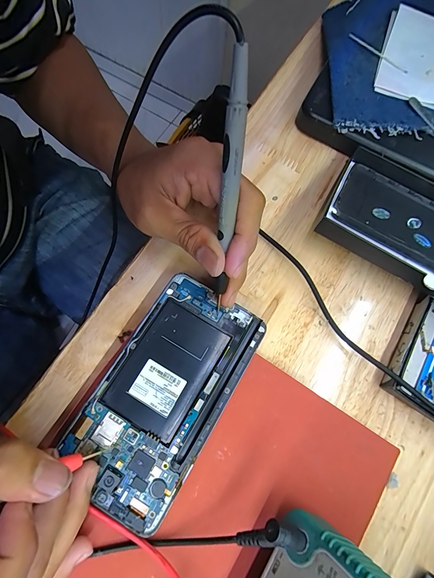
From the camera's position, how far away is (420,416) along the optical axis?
8.55 inches

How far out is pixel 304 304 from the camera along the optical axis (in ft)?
0.766

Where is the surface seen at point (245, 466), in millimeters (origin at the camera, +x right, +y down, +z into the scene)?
(18, 113, 192)

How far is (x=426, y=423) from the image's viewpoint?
21.6 cm

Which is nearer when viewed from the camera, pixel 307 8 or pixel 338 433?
pixel 338 433

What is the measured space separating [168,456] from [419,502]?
0.170 meters

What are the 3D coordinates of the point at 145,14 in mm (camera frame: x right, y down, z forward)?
(-253, -972, 1069)

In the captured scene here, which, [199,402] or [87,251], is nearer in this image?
[199,402]

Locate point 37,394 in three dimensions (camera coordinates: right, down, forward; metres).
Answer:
(-0.121, 0.072, 0.204)

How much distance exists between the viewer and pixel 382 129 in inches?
10.09

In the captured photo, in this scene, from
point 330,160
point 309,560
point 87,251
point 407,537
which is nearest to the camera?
point 309,560

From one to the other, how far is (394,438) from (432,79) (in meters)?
0.305

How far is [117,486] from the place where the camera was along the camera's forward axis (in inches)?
7.11

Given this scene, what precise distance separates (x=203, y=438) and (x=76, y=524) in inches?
3.13

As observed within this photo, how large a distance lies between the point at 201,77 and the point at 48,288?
1.032 meters

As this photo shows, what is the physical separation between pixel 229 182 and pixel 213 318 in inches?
3.84

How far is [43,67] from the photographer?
290 mm

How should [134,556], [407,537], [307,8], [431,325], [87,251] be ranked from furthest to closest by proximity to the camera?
1. [307,8]
2. [87,251]
3. [431,325]
4. [407,537]
5. [134,556]

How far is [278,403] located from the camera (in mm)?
204

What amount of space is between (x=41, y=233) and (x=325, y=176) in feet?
1.092

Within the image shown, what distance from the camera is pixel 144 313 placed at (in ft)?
0.734

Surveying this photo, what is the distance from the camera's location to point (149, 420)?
0.195m
